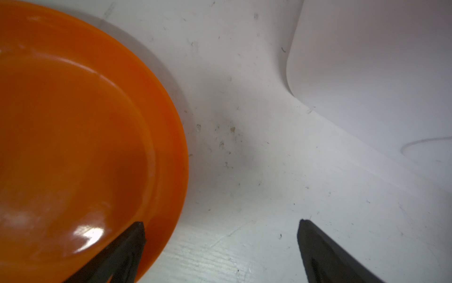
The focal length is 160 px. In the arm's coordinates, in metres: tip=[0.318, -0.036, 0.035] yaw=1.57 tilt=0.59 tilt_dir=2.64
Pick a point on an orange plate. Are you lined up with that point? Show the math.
Orange plate: at (73, 134)
Where the gripper would land: (213, 212)
Offset right in the image: about -0.082 m
Offset up in the image: about 0.054 m
Image right, in the arm's axes = (cos(yaw), sin(yaw)) = (cos(1.57), sin(1.57)) = (0.001, 1.000)
Image up, in the arm's axes = (-sin(yaw), cos(yaw)) = (-1.000, 0.001)
Move = offset right * image right + offset up * image up = -0.082 * (0.001, 1.000) + 0.054 * (-1.000, 0.001) = (-0.054, -0.082) m
Target = tip + move = (0.318, -0.036) + (-0.054, -0.082) = (0.264, -0.118) m
Length of the move = sqrt((-0.054)^2 + (-0.082)^2) = 0.098 m
Lined up (within 0.02 m)? 0.098 >= 0.02, so no
